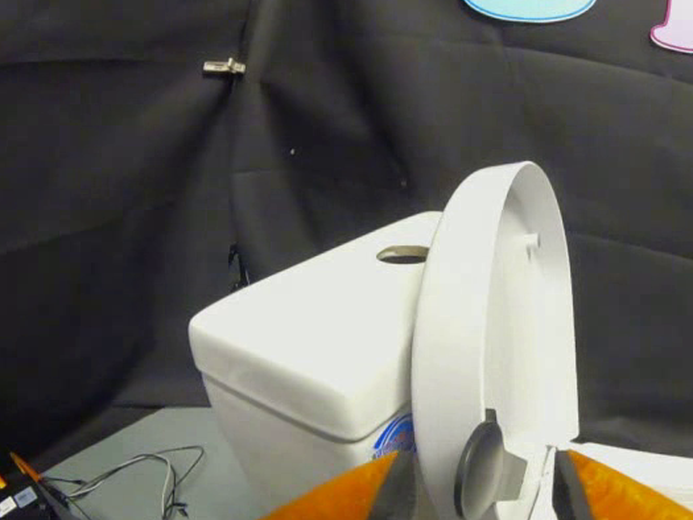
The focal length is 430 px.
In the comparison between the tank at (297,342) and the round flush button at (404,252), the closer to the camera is the tank.
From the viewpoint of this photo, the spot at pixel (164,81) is 0.818 metres away.
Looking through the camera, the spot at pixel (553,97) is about 0.687 metres away.
